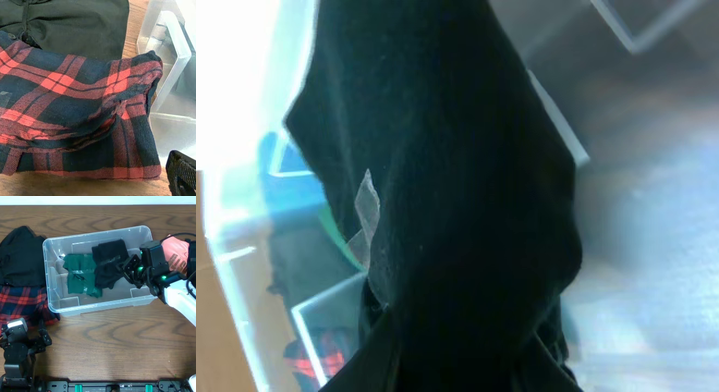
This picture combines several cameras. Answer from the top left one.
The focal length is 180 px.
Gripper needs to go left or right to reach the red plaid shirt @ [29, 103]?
left
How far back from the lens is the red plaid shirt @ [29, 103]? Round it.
19cm
